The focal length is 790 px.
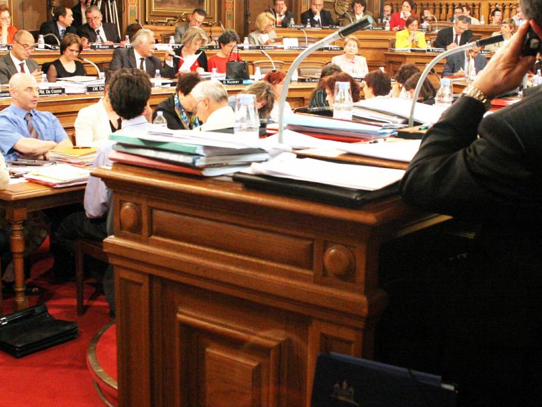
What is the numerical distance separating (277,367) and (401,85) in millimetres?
4064

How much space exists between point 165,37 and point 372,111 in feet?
28.7

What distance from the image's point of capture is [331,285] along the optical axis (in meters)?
1.66

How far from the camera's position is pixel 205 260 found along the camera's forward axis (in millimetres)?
1857

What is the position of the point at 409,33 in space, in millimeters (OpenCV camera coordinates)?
(1887, -2306, 10716)

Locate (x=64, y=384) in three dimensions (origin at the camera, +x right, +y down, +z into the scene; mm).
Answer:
(-780, 681, 3025)

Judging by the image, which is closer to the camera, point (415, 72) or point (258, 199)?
point (258, 199)

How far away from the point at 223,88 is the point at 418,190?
8.47ft

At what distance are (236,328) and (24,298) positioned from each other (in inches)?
84.4

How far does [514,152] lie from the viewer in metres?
1.38

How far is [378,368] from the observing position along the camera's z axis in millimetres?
1545

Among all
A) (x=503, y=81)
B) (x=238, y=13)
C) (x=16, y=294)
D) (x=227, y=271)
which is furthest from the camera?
(x=238, y=13)

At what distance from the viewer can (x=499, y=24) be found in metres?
11.6

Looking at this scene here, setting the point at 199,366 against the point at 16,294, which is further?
the point at 16,294

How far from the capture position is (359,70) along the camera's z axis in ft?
28.5

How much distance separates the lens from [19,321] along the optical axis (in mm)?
3490

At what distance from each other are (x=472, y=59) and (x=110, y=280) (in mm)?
4975

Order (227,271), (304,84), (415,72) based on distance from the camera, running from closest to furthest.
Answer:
(227,271), (415,72), (304,84)

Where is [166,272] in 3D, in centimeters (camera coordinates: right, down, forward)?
(-25, 17, 194)

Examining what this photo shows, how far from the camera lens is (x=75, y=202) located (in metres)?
3.80

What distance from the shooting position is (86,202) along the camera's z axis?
3.54 metres

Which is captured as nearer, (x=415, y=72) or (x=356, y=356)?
(x=356, y=356)

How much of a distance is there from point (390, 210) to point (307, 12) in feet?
37.8
